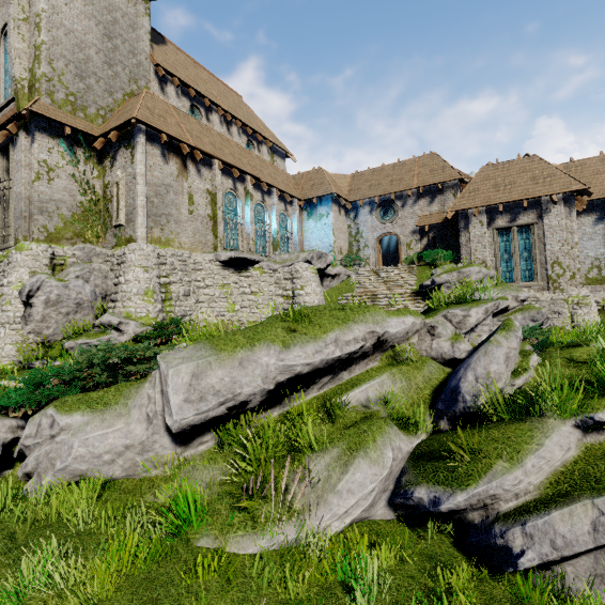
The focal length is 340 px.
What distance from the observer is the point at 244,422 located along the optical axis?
739 centimetres

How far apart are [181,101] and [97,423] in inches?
859

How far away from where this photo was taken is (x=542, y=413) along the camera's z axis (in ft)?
19.7

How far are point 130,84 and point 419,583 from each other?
24213 mm

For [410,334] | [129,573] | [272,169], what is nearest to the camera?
[129,573]

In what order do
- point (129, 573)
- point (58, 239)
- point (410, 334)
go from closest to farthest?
1. point (129, 573)
2. point (410, 334)
3. point (58, 239)

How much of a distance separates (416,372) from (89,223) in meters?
16.5

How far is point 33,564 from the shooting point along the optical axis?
4443 mm

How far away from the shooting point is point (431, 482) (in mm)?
5830

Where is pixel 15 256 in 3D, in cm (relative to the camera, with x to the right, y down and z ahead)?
(-1181, -193, 1367)

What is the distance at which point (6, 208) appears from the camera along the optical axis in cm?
1647

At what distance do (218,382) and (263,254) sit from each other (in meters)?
17.4

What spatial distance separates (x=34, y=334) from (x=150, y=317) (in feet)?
13.7

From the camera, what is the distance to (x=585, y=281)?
21812mm

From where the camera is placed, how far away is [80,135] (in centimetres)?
1608

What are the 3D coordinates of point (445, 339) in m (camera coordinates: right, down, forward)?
(3.75, 0.96, 9.17)

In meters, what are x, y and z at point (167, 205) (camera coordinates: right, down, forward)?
(-6.89, -4.94, 17.05)

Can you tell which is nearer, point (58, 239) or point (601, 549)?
point (601, 549)

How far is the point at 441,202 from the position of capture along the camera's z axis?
25.9 m

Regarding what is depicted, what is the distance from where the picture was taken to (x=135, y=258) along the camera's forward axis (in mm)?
14802

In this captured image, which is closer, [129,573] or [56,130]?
[129,573]

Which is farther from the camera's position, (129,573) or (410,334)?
(410,334)

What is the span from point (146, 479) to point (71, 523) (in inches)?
53.2
